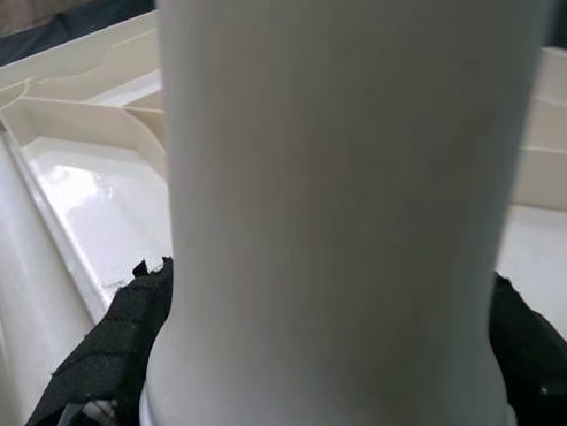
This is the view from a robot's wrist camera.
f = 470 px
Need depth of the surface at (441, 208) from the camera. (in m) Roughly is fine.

about 0.06 metres

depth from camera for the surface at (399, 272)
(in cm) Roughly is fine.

about 6 centimetres

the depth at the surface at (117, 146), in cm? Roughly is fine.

about 33 centimetres

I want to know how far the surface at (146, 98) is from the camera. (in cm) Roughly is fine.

about 32 centimetres

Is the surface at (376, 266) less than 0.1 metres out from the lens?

yes

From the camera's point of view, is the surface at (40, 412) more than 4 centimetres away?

yes

